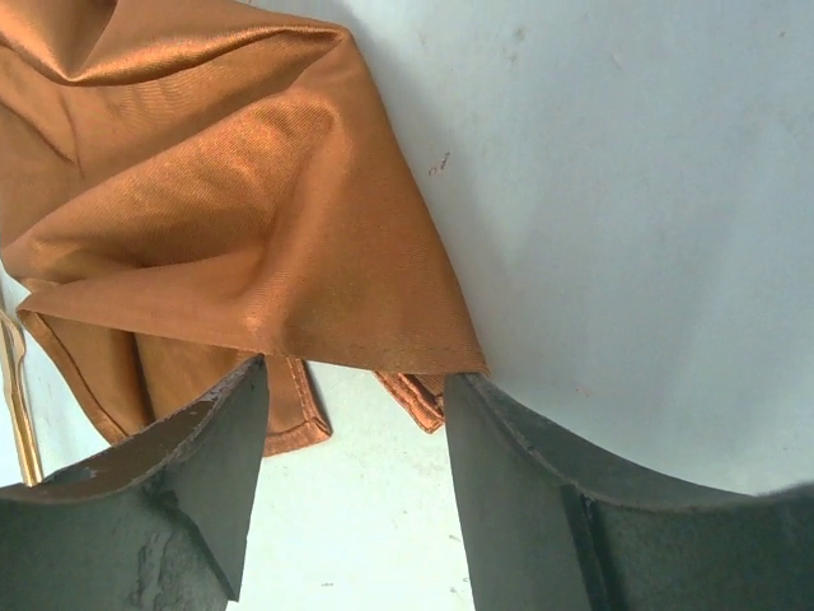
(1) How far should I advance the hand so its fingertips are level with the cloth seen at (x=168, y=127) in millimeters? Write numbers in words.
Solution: One hundred two millimetres
